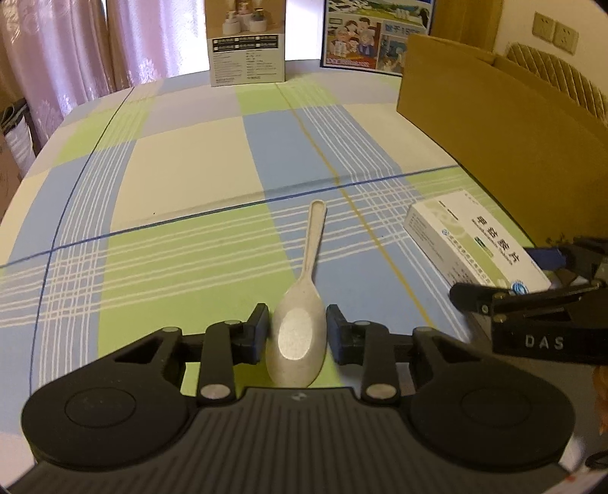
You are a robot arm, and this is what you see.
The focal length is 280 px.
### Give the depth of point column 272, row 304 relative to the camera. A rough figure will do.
about 0.17 m

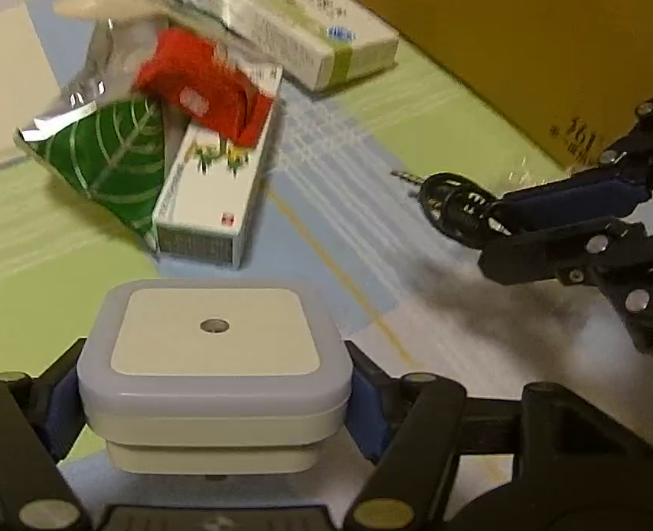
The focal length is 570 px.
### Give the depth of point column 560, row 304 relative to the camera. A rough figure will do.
about 0.26 m

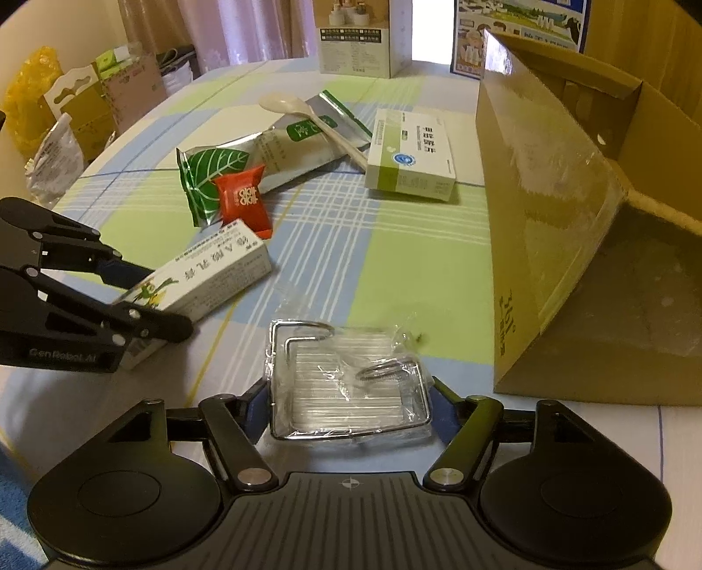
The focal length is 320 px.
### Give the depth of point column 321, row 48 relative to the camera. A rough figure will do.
about 0.42 m

